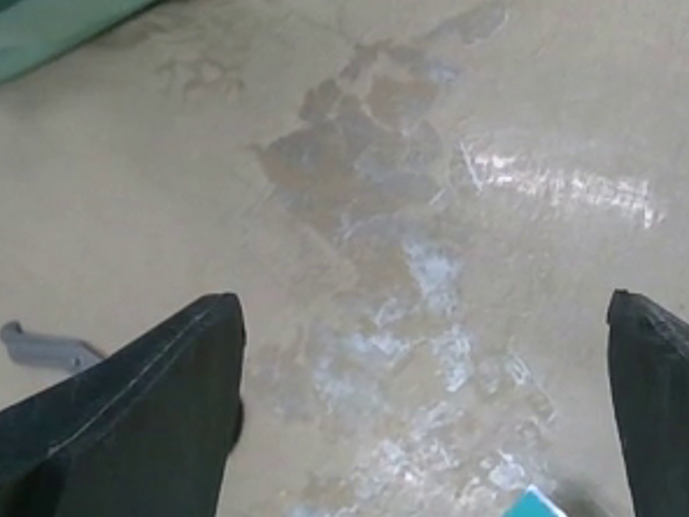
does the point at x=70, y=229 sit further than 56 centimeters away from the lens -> No.
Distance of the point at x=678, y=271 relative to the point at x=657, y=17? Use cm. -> 8.3 centimeters.
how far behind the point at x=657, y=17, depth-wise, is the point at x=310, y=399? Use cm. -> 5.7 centimeters.
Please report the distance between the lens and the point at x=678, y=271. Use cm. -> 27.2 centimeters.
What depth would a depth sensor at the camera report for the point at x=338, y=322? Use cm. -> 33.9 centimeters.
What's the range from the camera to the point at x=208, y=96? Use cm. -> 38.9 centimeters.
